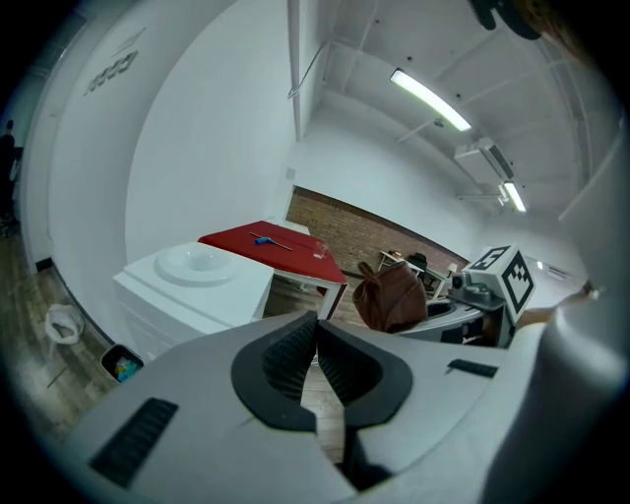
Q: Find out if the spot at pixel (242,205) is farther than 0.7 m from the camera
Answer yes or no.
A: yes
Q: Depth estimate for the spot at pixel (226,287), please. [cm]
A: 24.9 cm
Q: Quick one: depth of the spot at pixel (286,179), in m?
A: 2.347 m
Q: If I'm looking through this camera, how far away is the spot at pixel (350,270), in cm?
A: 307.2 cm
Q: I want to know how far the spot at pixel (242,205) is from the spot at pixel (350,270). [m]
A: 2.527 m
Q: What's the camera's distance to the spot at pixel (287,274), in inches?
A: 29.3 in
